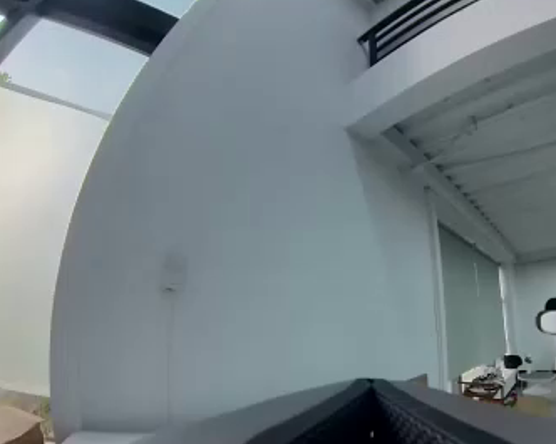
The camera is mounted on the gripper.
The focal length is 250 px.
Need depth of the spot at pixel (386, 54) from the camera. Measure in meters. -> 1.891 m.
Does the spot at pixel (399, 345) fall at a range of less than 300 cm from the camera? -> Yep.
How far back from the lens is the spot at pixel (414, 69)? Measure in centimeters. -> 129.1 cm.
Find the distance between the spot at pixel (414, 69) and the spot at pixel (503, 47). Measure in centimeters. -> 54.4 cm.
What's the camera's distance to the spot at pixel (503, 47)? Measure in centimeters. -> 84.3 cm.
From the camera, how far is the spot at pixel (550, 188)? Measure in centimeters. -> 182.1 cm.
